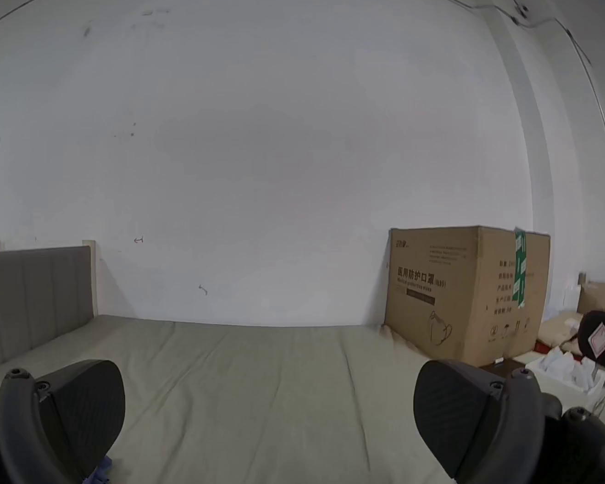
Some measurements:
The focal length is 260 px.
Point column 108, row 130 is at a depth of 1.033 m.
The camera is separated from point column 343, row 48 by 1.276 m.
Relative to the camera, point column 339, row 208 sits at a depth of 1.278 m.
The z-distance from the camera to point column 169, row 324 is 1.077 m.
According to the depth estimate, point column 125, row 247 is 1.074 m from the camera.
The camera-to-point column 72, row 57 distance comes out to 0.933 m.
